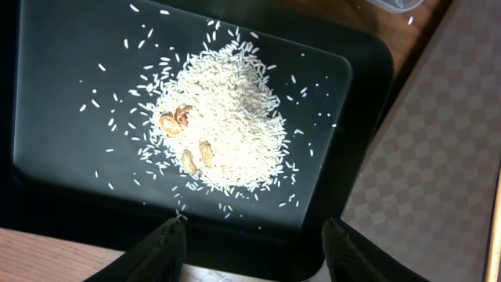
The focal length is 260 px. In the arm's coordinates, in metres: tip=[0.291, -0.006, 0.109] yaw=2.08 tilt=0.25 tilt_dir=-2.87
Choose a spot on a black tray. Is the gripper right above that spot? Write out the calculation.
Black tray: at (91, 215)
Spot straight below the gripper: (243, 155)
Gap right in the picture ≈ -0.122 m
Gap up in the picture ≈ -0.049 m
Picture right, in the arm's axes = (cos(yaw), sin(yaw)) = (cos(2.08), sin(2.08)) = (-0.487, 0.873)
Picture up, in the arm's axes = (-sin(yaw), cos(yaw)) = (-0.873, -0.487)
Move = gap right × picture right + gap up × picture up = -0.122 × (-0.487, 0.873) + (-0.049) × (-0.873, -0.487) = (0.102, -0.083) m
Target = tip + move = (0.291, -0.006) + (0.102, -0.083) = (0.393, -0.089) m
Distance to move = √(0.102² + (-0.083)²) = 0.132 m
Lined up (within 0.02 m)? 0.132 ≥ 0.02, so no
